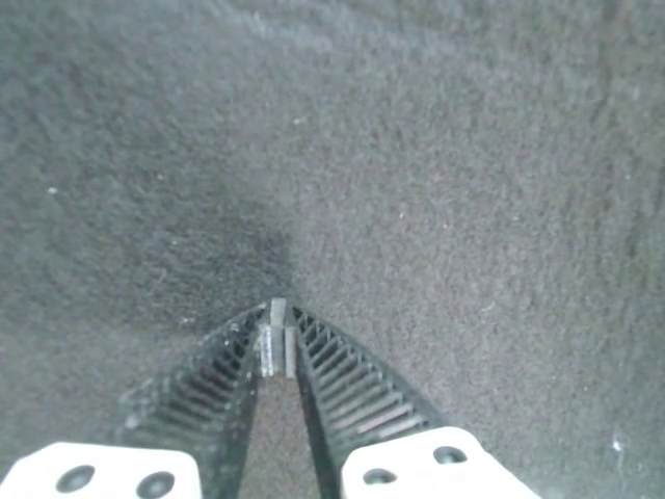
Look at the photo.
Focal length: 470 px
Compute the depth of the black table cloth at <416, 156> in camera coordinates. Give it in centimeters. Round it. 16 centimeters or so.
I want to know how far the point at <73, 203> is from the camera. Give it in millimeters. Around 147 millimeters.
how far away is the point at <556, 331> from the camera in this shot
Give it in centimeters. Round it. About 18 centimeters from the camera.
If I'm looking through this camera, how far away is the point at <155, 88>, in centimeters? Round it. Around 14 centimeters.
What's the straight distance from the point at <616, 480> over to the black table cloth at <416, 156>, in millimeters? They're about 171 millimeters apart.
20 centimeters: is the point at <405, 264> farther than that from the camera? no
